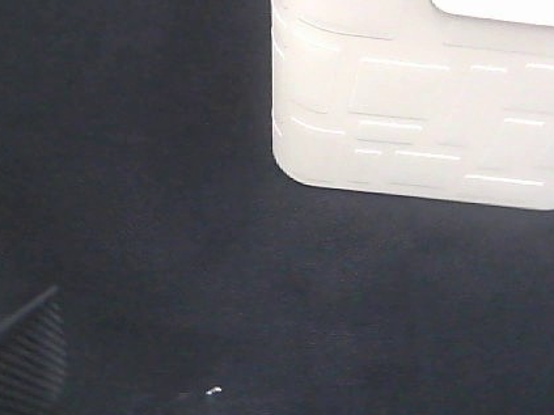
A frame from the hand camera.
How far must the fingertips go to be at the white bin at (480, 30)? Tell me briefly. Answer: Around 228 millimeters to the white bin.
